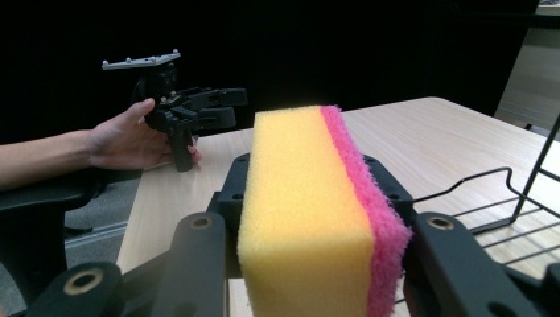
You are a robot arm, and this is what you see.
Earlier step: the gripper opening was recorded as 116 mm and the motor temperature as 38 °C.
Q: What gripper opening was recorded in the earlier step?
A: The recorded gripper opening was 116 mm.
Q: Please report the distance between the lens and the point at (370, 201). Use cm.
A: 5.7 centimetres
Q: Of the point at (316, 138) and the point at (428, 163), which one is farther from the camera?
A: the point at (428, 163)
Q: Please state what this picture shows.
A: A black gripper holds a yellow and pink sponge above a light wooden table, while a person's hand holds another black device at the left.
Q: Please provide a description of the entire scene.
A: In the foreground, the dark jaws of a gripper hold a yellow sponge with a pink scouring side. Behind it is a light wood-toned table, with a black wire rack at the right and a hand holding a black gripper-like device at the left. The background is mostly black.
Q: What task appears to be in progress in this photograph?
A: Handling a sponge with a gripper
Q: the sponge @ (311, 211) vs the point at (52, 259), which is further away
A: the point at (52, 259)
